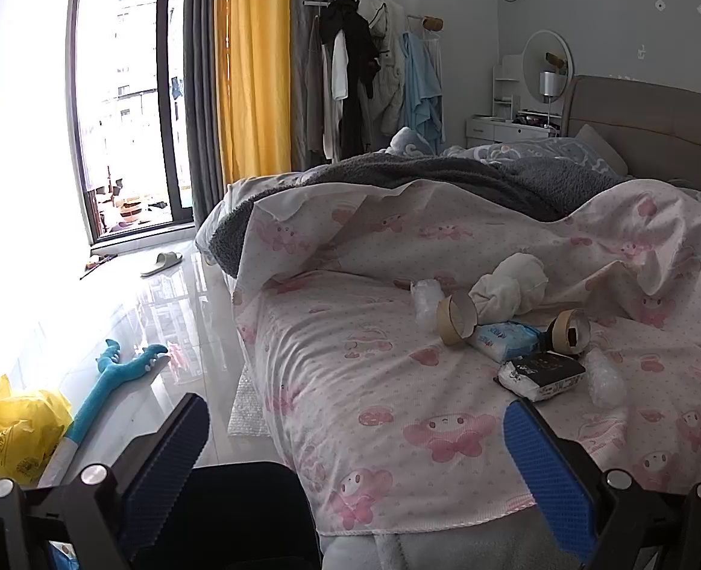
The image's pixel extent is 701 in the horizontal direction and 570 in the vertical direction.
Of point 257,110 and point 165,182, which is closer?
point 257,110

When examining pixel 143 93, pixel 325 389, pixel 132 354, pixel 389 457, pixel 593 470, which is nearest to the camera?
pixel 593 470

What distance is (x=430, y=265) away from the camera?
491 mm

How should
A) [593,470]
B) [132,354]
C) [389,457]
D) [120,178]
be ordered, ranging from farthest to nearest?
1. [120,178]
2. [132,354]
3. [389,457]
4. [593,470]

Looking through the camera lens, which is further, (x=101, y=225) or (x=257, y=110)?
(x=101, y=225)

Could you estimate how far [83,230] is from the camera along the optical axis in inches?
73.64

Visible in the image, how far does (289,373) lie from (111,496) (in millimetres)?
351

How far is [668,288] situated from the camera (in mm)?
349

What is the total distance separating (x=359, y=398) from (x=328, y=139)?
185.7cm

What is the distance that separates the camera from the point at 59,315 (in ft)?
4.33

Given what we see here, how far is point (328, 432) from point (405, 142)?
790 millimetres

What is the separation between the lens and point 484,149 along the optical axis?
1.12 m

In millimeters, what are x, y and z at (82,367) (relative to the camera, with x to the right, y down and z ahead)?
(-920, 274, 1009)

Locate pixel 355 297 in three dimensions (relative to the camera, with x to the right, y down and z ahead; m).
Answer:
(0.007, 0.016, 0.488)

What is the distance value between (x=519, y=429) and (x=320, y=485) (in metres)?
0.26

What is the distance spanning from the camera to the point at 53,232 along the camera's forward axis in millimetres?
1399

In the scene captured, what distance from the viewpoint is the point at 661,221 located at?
346 millimetres

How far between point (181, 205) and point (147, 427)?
175.1 cm

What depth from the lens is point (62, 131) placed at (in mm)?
1529

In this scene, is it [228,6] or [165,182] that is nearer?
[228,6]

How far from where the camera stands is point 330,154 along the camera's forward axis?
1982 mm

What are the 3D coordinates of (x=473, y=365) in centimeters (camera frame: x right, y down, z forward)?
(11.9, 7.7, 34.1)

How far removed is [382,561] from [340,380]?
17.9 cm
